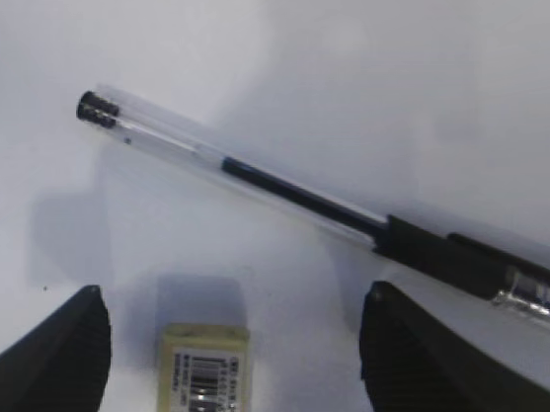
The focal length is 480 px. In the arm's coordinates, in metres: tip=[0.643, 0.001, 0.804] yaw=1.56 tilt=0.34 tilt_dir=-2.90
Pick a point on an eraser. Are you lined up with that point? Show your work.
Eraser: at (202, 386)
Where the gripper would land: (233, 287)
Offset right in the picture ≈ -0.007 m
Offset up in the picture ≈ -0.020 m
Picture right, in the arm's axes = (cos(yaw), sin(yaw)) = (cos(1.56), sin(1.56)) = (0.011, 1.000)
Picture up, in the arm's axes = (-sin(yaw), cos(yaw)) = (-1.000, 0.011)
Move = offset right * picture right + offset up * picture up = -0.007 * (0.011, 1.000) + (-0.020) * (-1.000, 0.011) = (0.020, -0.007) m
New position = tip + move = (0.643, 0.001) + (0.020, -0.007) = (0.663, -0.006) m
Distance to move = sqrt(0.020^2 + (-0.007)^2) = 0.021 m
Lined up (within 0.02 m)? 0.021 >= 0.02, so no
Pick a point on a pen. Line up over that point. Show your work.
Pen: at (313, 200)
Where the gripper would land: (233, 287)
Offset right in the picture ≈ 0.021 m
Offset up in the picture ≈ 0.024 m
Picture right, in the arm's axes = (cos(yaw), sin(yaw)) = (cos(1.56), sin(1.56)) = (0.011, 1.000)
Picture up, in the arm's axes = (-sin(yaw), cos(yaw)) = (-1.000, 0.011)
Move = offset right * picture right + offset up * picture up = 0.021 * (0.011, 1.000) + 0.024 * (-1.000, 0.011) = (-0.024, 0.021) m
New position = tip + move = (0.643, 0.001) + (-0.024, 0.021) = (0.619, 0.022) m
Distance to move = sqrt((-0.024)^2 + 0.021^2) = 0.032 m
Lined up already (within 0.02 m)? 0.032 >= 0.02, so no
